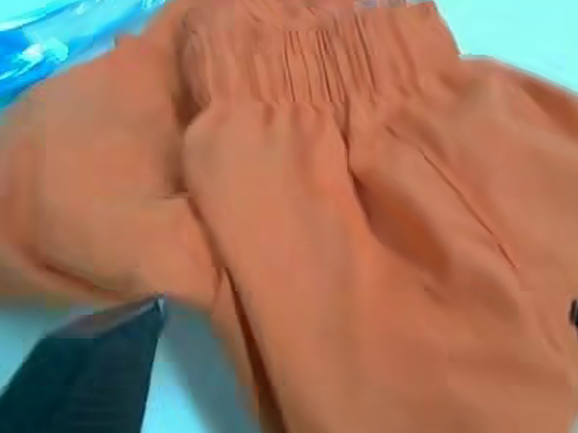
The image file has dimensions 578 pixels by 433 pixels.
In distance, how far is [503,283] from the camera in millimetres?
156

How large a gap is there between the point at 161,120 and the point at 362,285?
82 millimetres

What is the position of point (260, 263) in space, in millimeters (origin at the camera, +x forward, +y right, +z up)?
(146, -7, -12)

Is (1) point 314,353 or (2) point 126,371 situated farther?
(1) point 314,353

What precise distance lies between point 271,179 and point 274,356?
0.170ft

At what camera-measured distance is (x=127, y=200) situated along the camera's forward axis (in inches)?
6.03

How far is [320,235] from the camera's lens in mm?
158

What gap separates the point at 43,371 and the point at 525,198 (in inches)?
6.08

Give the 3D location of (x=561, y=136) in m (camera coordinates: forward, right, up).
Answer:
(0.217, 0.102, 0.030)

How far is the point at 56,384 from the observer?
66 millimetres

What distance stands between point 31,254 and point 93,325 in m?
0.07

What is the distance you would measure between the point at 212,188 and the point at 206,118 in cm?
2.7

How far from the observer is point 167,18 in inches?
8.77

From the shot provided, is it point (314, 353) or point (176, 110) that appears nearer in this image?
point (314, 353)

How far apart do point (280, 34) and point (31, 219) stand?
10.0 cm

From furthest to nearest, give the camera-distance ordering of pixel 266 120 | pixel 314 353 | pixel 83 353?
1. pixel 266 120
2. pixel 314 353
3. pixel 83 353

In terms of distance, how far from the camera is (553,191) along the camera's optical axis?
185 millimetres

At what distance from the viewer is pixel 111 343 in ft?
0.26

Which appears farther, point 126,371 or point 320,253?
point 320,253

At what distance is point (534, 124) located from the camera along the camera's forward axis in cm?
21.6

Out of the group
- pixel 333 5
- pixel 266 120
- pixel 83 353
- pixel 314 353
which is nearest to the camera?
pixel 83 353

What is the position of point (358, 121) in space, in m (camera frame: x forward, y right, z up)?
(0.188, 0.022, 0.030)

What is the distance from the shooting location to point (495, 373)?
145mm
